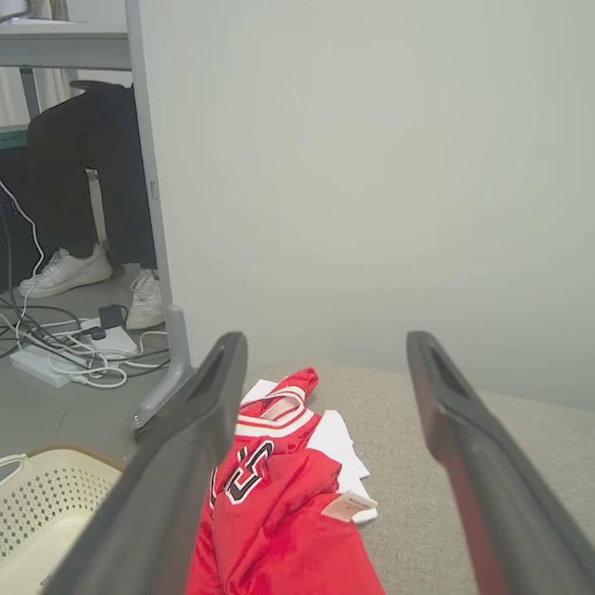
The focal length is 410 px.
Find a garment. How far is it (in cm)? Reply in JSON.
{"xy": [84, 135], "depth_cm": 125.2}
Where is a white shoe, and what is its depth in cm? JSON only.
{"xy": [69, 271], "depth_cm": 143.9}
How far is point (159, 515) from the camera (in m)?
0.06
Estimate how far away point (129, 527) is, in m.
0.06
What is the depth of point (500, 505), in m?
0.06
